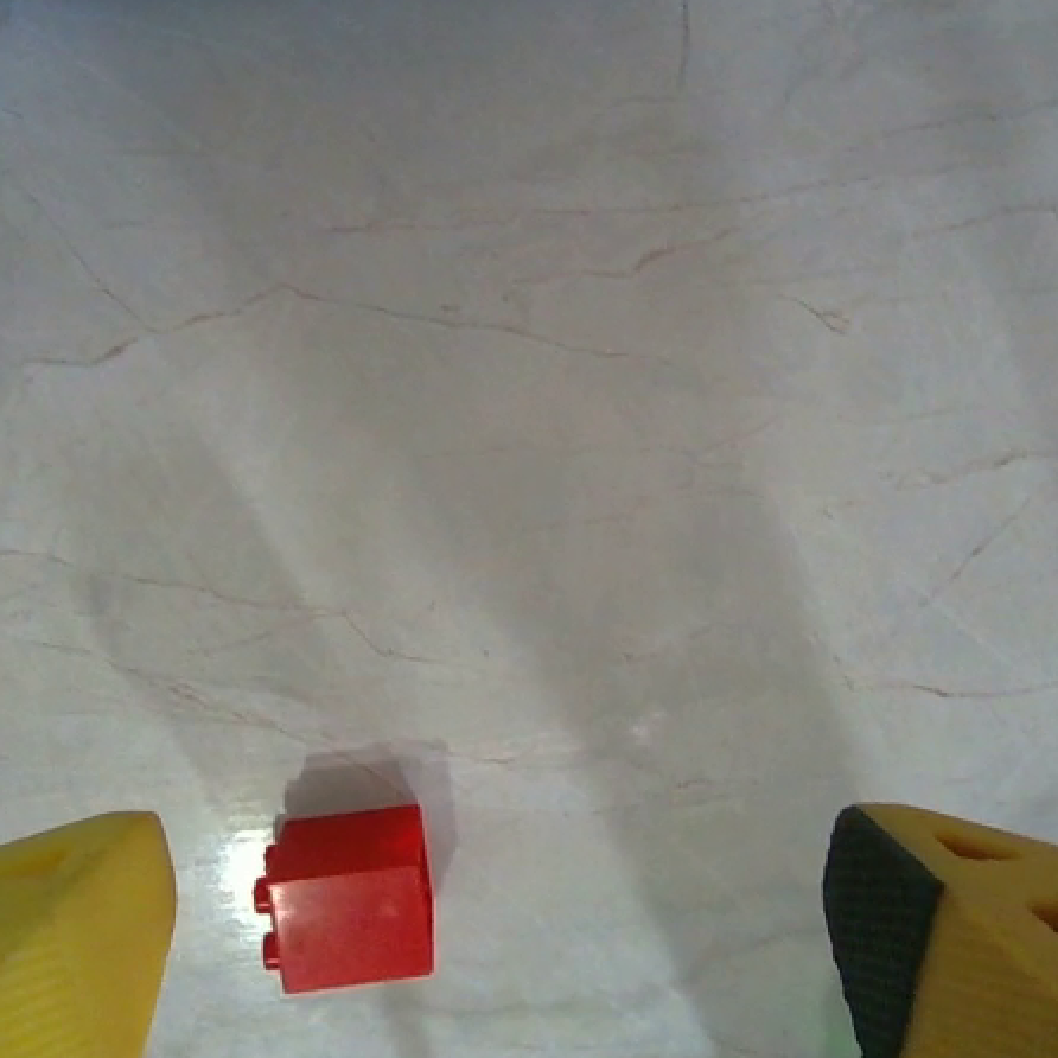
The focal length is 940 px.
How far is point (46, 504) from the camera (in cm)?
24.1
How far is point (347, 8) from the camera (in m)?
0.23
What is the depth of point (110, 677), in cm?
25.0
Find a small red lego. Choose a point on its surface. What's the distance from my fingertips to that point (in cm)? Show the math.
Where the fingertips would meet: pixel (502, 859), depth ≈ 9.3 cm
Small red lego: pixel (349, 893), depth ≈ 23.2 cm
Forward = object depth - fingertip depth = 23.2 - 9.3 = 13.9 cm
Right of the fingertips ≈ -3.6 cm
Down from the fingertips ≈ 6.1 cm
Distance = √(forward² + right² + down²) = √(13.9² + (-3.6)² + 6.1²) = 15.6 cm
